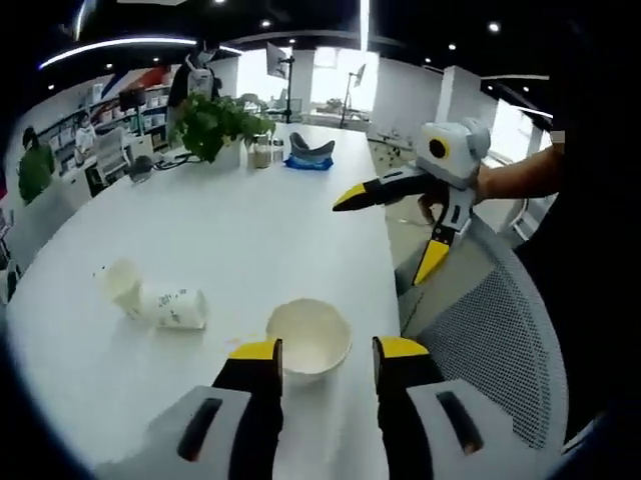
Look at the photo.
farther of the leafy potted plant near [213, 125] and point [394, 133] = Point [394, 133]
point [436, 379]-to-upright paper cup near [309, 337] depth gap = 0.117 meters
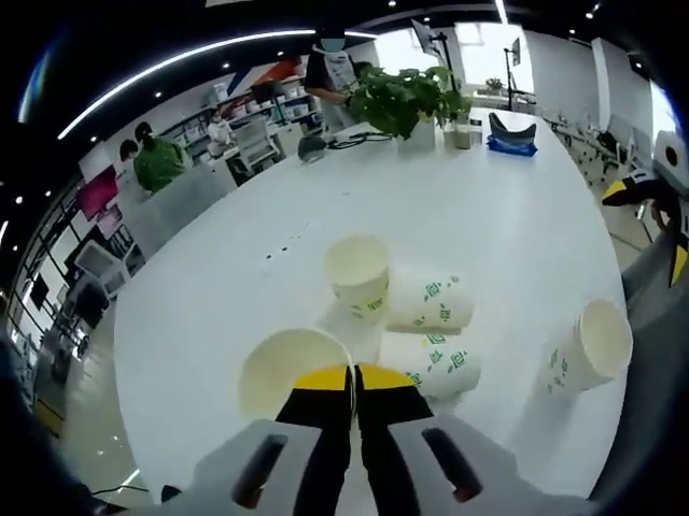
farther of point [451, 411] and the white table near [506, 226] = The white table near [506, 226]
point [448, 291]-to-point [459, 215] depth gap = 0.169 meters
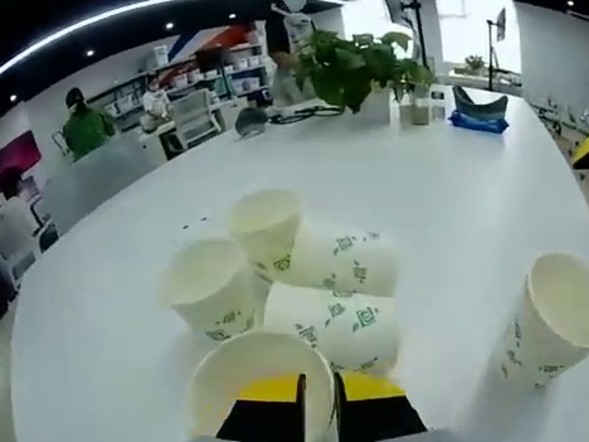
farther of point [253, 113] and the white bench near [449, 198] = Point [253, 113]
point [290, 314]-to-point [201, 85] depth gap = 4.657 meters
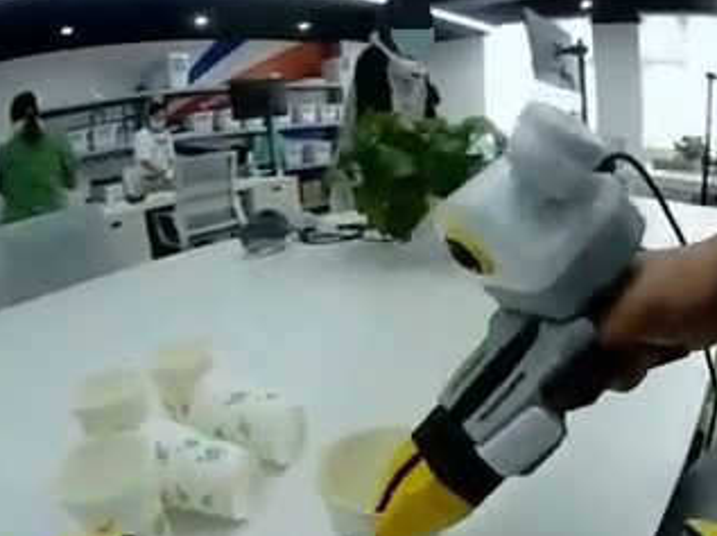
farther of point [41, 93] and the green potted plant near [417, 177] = Point [41, 93]
